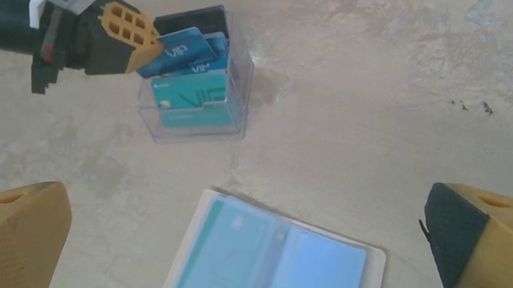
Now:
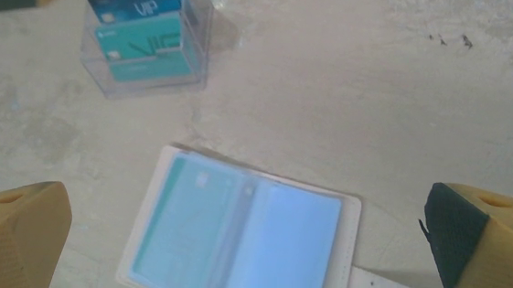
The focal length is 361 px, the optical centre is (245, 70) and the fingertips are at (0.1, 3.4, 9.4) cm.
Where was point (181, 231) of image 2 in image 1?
[216, 270]
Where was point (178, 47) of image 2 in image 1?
[223, 100]
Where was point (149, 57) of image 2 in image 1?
[196, 108]
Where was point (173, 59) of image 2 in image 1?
[217, 111]
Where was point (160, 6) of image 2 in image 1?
[211, 65]
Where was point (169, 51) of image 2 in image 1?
[214, 104]
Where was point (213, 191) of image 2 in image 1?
[247, 234]
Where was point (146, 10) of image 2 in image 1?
[199, 68]
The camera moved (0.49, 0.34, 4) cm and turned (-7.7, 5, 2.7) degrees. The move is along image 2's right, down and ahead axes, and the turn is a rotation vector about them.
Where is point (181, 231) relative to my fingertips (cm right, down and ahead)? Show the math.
In image 1: (216, 270)
Lens distortion: small
With the camera's turn undone = (216, 270) rotated by (7.7, -5, -2.7) degrees = (195, 214)
Shift in y = 214 - 231 = -17 px
Pixels from centre = 214 - 70 = 144 px
Depth = (focal length * move down - pixels from centre * move ahead) / shift = (361 * 0.34 - 144 * 4) / (-17) = (122.74 - 576) / (-17) = -453.26 / (-17) = 26.7 cm
Right of the camera ~ -4.8 cm
Down from the camera ~ 12.0 cm
From the fingertips = (right, down, depth) - fingertips = (-4.8, 12.0, 26.7) - (0.1, 3.4, 9.4) = (-4.9, 8.6, 17.3) cm
Would closing now pinch that exact spot? no
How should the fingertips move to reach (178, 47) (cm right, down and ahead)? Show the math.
In image 1: (223, 100)
Lens distortion: small
With the camera's turn undone = (223, 100) rotated by (7.7, -5, -2.7) degrees = (191, 53)
Shift in x = 191 - 178 = 13 px
Pixels from centre = 191 - 245 = -54 px
Depth = (focal length * move right - pixels from centre * move ahead) / shift = (361 * 0.49 - (-54) * 4) / 13 = (176.89 - (-216)) / 13 = 392.89 / 13 = 30.2 cm
Right of the camera = (x - centre x) * depth / focal length = (178 - 245) * 30.2 / 361 = -5.6 cm
Down from the camera = (y - centre y) * depth / focal length = (47 - 70) * 30.2 / 361 = -1.9 cm
From the fingertips = (right, down, depth) - fingertips = (-5.6, -1.9, 30.2) - (0.1, 3.4, 9.4) = (-5.7, -5.3, 20.8) cm
Would closing now pinch that exact spot? no
